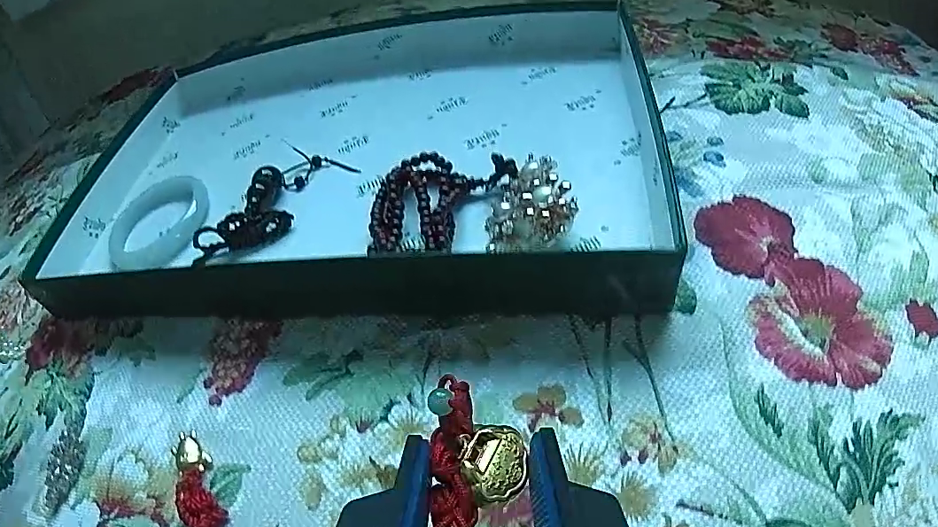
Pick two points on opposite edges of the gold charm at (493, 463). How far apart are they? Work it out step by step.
Actual size ≈ 1.8 cm
Opposite edges: (493, 425), (493, 503)
Size in the image = 503 - 425 = 78 px
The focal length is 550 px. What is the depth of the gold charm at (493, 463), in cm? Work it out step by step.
Distance from the camera = focal length * actual size / size in the image = 550 * 1.8 / 78 = 12.7 cm
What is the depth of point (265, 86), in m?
0.346
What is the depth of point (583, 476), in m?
0.163
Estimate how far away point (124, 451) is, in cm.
19.1
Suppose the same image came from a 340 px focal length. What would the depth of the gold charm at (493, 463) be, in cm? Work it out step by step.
Distance from the camera = focal length * actual size / size in the image = 340 * 1.8 / 78 = 7.8 cm
